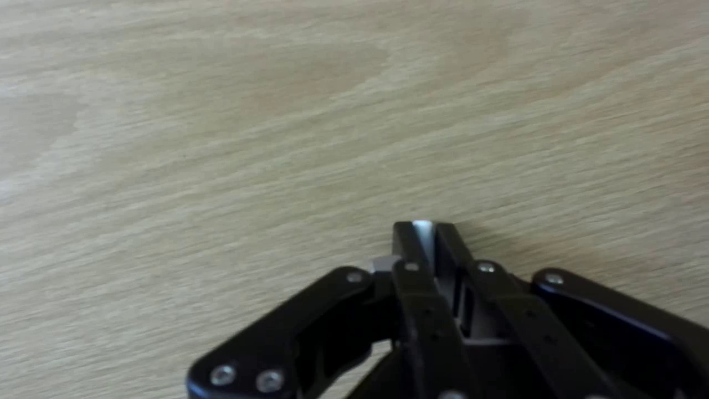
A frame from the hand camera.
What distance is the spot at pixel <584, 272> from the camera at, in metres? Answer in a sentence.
The spot at pixel <584, 272> has a depth from the camera of 0.187 m.
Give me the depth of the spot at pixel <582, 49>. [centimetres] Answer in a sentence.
The depth of the spot at pixel <582, 49> is 18.4 cm.
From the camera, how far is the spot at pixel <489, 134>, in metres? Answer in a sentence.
From the viewpoint of this photo, the spot at pixel <489, 134> is 0.181 m away.
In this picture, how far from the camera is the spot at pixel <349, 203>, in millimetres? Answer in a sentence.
From where the picture was taken, the spot at pixel <349, 203> is about 176 mm away.
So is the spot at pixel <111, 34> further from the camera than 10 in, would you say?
No.
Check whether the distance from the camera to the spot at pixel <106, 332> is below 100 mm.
No.
